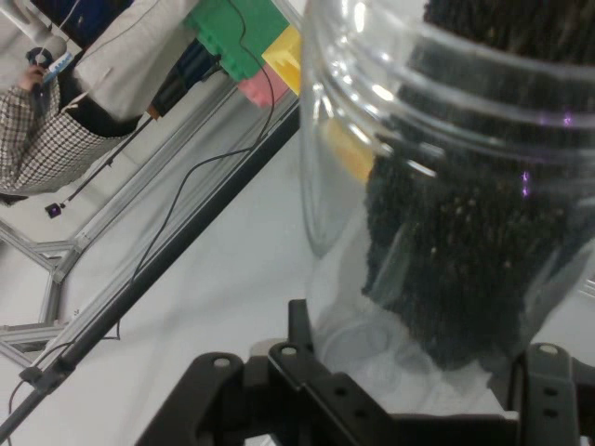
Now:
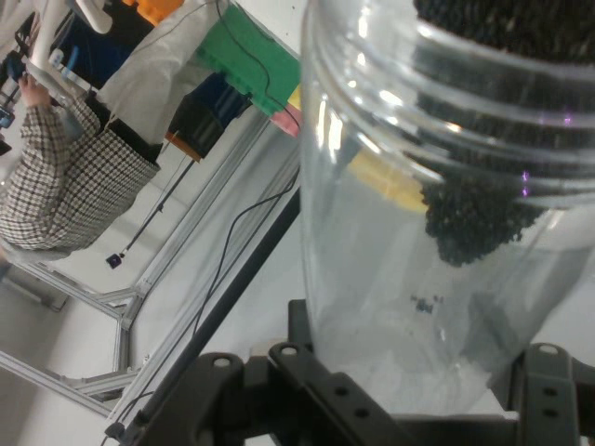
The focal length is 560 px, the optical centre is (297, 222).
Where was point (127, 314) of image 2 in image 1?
[61, 267]
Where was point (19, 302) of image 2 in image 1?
out of view
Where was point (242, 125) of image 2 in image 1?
[206, 90]
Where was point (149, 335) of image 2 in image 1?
[81, 291]
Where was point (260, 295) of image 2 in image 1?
[204, 262]
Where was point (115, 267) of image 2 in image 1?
[54, 217]
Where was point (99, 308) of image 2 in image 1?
[32, 257]
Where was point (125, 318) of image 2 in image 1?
[58, 270]
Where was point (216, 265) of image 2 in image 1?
[161, 227]
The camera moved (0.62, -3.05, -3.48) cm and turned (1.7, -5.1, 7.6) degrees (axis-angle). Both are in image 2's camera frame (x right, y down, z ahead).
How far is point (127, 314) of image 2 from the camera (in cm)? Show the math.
Same point in image 1: (61, 267)
Lens distortion: small
Without the rotation = (61, 267) rotated by (-1.7, 5.1, -7.6) degrees = (126, 309)
Shift in y = 309 - 314 = -5 px, too small to triangulate
Depth ≈ 281.2 cm
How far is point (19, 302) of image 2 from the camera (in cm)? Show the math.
Same point in image 1: out of view, so can't triangulate
Depth ≈ 408.9 cm
